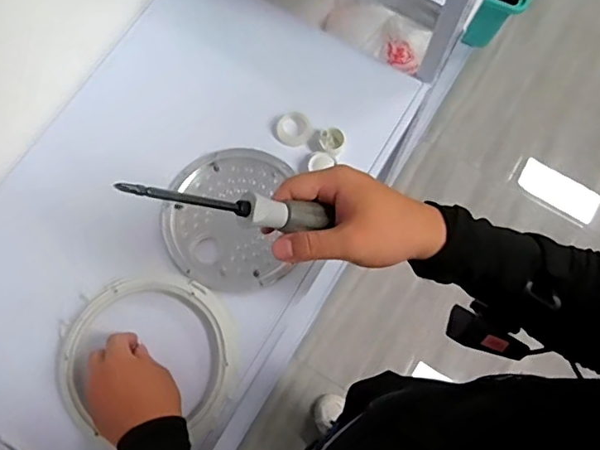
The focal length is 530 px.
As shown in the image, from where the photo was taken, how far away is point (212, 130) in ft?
2.596

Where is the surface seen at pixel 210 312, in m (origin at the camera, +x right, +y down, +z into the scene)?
(-0.104, 0.101, 0.614)

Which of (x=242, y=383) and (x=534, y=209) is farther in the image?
(x=534, y=209)

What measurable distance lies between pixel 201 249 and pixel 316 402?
1012 mm

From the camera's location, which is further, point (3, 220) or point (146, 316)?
point (3, 220)

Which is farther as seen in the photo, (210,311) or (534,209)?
(534,209)

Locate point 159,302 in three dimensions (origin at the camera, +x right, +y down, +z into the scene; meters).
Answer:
(-0.166, 0.092, 0.620)

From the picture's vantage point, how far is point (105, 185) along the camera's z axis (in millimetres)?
745

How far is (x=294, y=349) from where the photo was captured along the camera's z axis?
4.796 ft

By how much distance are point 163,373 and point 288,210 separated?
0.263 metres

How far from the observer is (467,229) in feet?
1.355

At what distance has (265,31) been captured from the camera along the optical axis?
77.0cm

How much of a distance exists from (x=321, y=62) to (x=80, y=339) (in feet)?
1.617

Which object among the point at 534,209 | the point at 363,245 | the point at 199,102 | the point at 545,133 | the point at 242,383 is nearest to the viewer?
the point at 363,245

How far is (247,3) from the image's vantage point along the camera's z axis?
769 millimetres

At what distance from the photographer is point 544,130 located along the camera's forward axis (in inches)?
78.81

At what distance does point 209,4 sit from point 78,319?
1.551 ft

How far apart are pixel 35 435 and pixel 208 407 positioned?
23.4cm

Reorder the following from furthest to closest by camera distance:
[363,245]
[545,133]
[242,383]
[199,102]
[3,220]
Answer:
[545,133] > [199,102] > [3,220] > [242,383] > [363,245]

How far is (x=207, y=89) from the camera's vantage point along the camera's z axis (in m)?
0.782

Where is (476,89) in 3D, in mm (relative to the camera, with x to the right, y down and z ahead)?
(615, -471, 1847)

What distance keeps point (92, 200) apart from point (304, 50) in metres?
0.371

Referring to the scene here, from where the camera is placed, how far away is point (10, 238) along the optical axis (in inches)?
26.80
